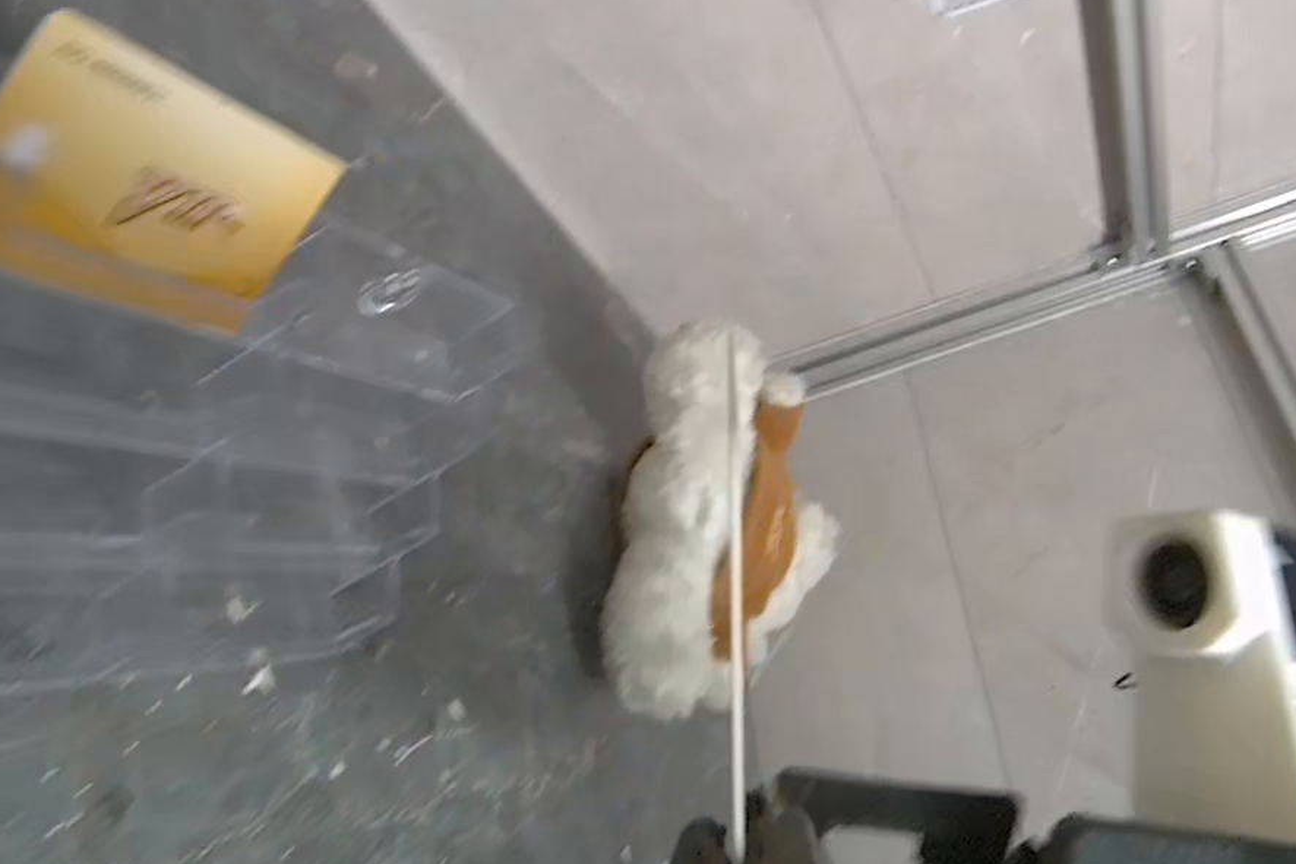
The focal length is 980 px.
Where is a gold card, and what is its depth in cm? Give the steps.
Position in the image: (120, 186)
Endpoints: (73, 291), (195, 80)
Size in the image = sqrt((195 - 73)^2 + (291 - 80)^2) = 244 px
Actual size ≈ 5.7 cm
Depth = focal length * actual size / size in the image = 980 * 5.7 / 244 = 22.9 cm
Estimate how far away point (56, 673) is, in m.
0.273
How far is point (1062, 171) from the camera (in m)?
0.787
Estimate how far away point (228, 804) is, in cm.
31.2
